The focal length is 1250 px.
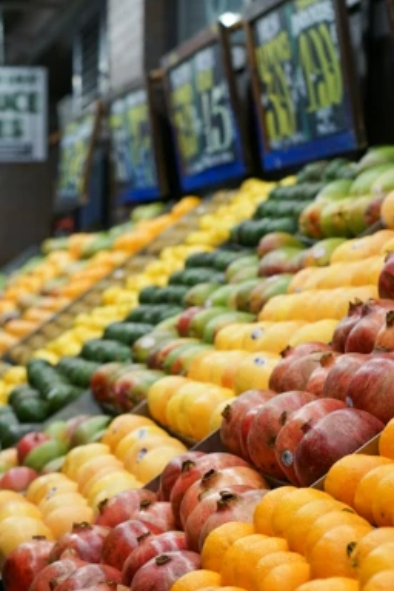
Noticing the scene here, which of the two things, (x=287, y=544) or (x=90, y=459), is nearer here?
(x=287, y=544)

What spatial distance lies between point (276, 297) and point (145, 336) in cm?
83

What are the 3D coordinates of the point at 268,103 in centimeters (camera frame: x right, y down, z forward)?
(36, -96, 636)

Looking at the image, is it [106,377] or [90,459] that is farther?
[106,377]

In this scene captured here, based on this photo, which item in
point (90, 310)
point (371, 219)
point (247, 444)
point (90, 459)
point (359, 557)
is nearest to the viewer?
point (359, 557)

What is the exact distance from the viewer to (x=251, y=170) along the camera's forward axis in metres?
6.94

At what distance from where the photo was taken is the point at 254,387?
335cm

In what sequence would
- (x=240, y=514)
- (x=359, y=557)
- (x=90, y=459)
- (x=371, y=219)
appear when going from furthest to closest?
(x=371, y=219) → (x=90, y=459) → (x=240, y=514) → (x=359, y=557)

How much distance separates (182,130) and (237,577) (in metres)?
5.90

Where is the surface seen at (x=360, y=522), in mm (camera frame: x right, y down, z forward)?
(262, 363, 1991)

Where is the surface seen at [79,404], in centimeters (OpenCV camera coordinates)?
(-44, 41, 468)

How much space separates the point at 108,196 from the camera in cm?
1035

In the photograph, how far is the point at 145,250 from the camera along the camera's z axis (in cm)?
667

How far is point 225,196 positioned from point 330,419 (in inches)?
177

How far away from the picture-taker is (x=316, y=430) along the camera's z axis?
2402 mm

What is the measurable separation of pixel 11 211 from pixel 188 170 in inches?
359

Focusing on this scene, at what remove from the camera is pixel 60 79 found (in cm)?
1639

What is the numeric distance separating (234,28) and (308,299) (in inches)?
131

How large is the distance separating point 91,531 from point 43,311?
3.96m

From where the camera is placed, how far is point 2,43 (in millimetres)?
15674

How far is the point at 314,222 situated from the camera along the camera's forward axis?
4.73 meters

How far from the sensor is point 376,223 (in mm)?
4302

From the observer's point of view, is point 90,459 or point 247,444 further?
point 90,459
